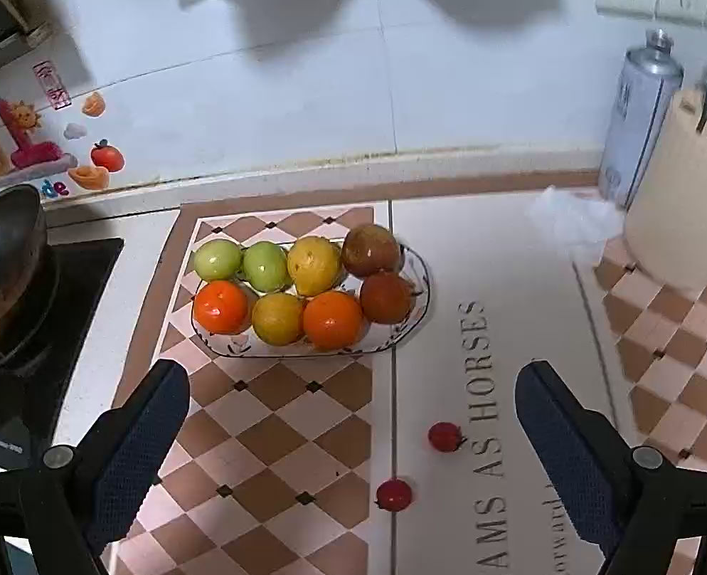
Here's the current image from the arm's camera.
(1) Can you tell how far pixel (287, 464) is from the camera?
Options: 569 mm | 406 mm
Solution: 406 mm
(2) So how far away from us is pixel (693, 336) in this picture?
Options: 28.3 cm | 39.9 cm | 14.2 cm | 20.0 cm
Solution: 39.9 cm
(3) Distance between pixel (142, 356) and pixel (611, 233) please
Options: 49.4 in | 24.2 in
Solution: 24.2 in
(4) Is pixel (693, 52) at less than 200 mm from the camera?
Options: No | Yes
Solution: No
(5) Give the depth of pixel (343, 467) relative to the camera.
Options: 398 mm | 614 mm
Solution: 398 mm
